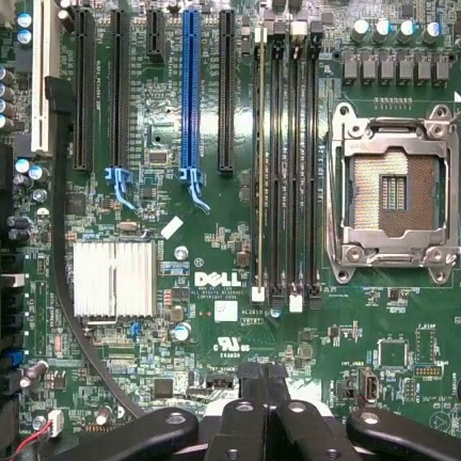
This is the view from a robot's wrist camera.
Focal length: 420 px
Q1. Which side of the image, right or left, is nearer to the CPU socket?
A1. right

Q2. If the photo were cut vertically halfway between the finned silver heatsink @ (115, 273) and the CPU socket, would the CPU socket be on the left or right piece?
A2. right

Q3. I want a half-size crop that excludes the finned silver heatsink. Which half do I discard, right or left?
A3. left

